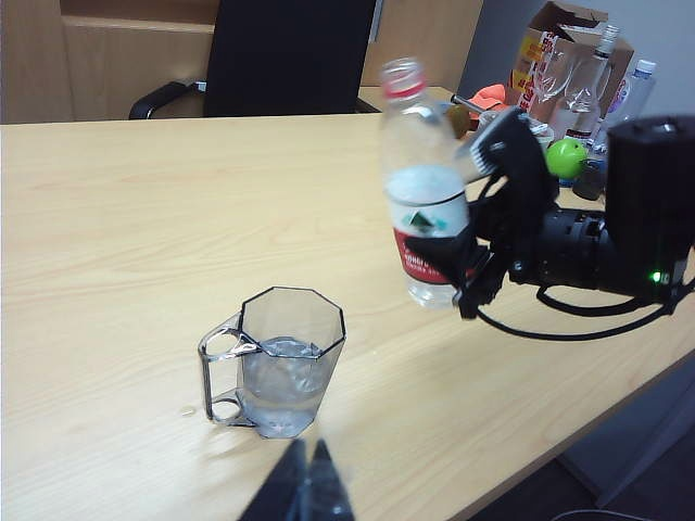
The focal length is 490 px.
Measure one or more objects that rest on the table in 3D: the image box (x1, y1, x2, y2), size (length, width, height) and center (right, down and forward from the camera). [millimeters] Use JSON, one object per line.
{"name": "clear glass mug", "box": [198, 287, 345, 437], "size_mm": [102, 72, 103], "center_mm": [-62, 84, 393]}

